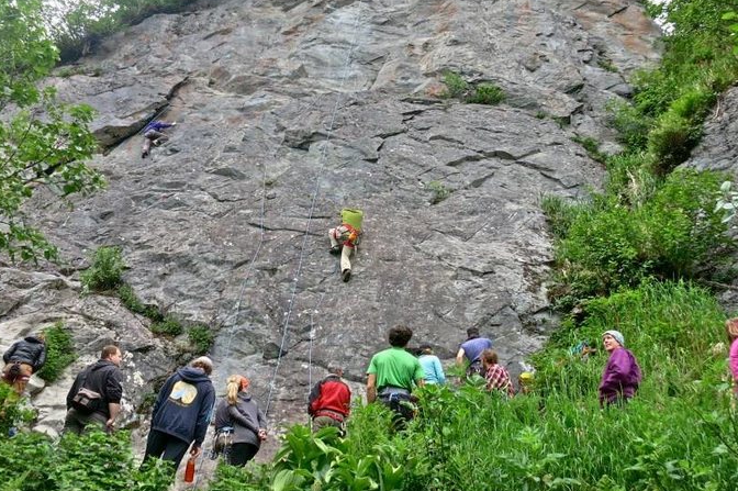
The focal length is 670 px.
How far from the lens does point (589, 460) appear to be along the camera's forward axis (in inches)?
165

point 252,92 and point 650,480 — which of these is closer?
point 650,480

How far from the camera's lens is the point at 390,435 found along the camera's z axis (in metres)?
5.60

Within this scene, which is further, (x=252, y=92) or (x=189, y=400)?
(x=252, y=92)

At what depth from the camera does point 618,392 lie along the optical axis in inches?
237

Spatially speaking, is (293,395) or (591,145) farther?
(591,145)

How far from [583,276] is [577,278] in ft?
0.37

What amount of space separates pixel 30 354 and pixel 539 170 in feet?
31.8

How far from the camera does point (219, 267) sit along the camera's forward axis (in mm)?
11160

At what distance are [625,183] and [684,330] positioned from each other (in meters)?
5.18

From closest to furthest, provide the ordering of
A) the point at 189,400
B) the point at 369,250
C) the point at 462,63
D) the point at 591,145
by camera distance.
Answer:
1. the point at 189,400
2. the point at 369,250
3. the point at 591,145
4. the point at 462,63

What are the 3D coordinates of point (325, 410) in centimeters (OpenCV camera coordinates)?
(-45, 171, 685)

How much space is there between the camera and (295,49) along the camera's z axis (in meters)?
19.0

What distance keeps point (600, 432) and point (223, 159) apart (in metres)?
11.1

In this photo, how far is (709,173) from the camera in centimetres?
1033

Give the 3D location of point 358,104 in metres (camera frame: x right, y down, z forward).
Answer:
(-0.25, -3.30, 15.74)

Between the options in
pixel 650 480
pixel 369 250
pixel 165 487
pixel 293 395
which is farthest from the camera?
pixel 369 250

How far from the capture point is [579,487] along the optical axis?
13.0ft

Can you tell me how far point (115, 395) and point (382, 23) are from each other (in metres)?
15.4

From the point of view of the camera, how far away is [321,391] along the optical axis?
23.2 ft

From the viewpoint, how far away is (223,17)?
21.4m

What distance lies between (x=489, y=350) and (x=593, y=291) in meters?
3.14

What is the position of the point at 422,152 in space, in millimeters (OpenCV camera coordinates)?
(1107, -1946, 14010)
